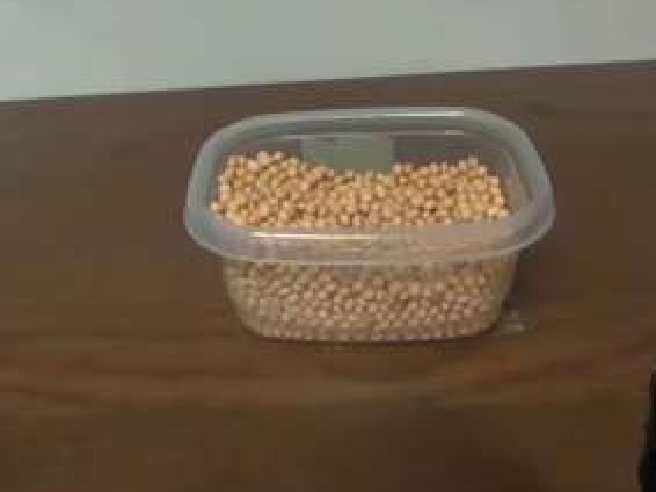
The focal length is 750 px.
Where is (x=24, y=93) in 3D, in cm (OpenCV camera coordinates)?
(-25.6, -12.8, 60.6)

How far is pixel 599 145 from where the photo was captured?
50.6 cm

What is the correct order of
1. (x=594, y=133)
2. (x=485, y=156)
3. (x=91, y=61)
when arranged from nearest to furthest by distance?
(x=485, y=156) < (x=594, y=133) < (x=91, y=61)

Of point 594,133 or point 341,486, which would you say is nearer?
point 341,486

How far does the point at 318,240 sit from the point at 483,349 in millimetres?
101

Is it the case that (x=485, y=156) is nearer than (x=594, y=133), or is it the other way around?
(x=485, y=156)

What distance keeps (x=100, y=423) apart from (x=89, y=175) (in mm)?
227

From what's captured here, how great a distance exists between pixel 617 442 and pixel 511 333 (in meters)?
0.069

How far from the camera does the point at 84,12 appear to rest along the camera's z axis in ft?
1.870

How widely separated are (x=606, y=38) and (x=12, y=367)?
0.501 meters

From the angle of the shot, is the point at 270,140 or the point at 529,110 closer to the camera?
the point at 270,140

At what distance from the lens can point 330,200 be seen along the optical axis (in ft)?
1.196

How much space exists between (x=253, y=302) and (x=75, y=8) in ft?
1.149

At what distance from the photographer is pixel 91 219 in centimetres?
45.6

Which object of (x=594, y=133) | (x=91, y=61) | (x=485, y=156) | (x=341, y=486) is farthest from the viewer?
(x=91, y=61)

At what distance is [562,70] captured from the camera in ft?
1.991

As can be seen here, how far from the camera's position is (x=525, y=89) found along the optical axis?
22.90 inches

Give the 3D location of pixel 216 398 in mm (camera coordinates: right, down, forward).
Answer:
(-50, 66, 333)

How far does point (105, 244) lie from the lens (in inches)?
17.01

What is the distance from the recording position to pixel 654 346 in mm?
353

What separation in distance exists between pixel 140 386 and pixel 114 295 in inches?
2.75

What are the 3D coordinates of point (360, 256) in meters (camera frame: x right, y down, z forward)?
(0.012, 0.004, 0.307)

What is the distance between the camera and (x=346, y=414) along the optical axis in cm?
32.4
